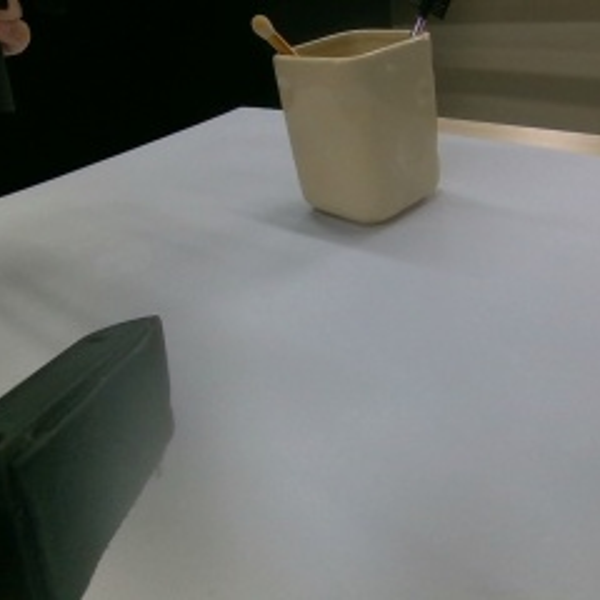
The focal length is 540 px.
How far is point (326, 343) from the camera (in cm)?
27.2
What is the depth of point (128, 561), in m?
0.186
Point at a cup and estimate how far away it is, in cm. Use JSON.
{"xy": [358, 118], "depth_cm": 32.3}
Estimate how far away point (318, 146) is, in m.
0.353
